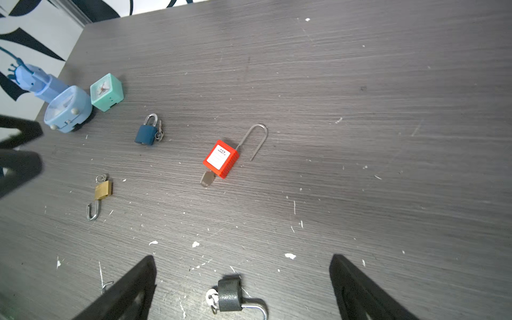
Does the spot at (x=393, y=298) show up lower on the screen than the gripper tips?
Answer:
Yes.
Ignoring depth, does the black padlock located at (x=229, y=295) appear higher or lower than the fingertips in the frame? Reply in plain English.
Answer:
In the frame, the black padlock located at (x=229, y=295) appears lower than the fingertips.
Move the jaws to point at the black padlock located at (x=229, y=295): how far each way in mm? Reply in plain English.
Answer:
Move the gripper 17 millimeters to the left and 151 millimeters down.
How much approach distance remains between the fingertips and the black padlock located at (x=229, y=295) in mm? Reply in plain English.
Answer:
Roughly 68 millimeters.
